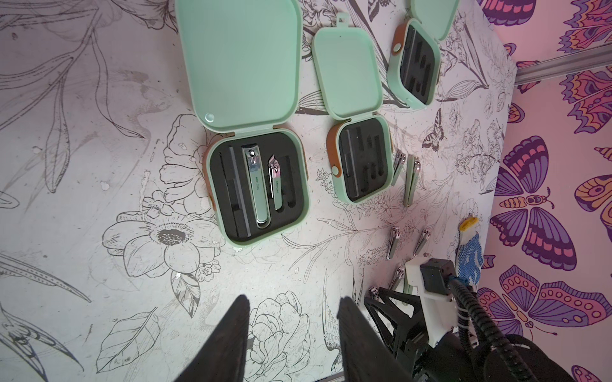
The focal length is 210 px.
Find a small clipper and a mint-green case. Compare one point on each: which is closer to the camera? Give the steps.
Small clipper: at (273, 163), depth ≈ 23.6 cm
Mint-green case: at (241, 37), depth ≈ 17.8 cm
Comparison: 17.8 < 23.6
Closer: mint-green case
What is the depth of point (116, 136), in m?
0.179
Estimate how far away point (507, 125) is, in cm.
63.3
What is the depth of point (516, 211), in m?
0.593
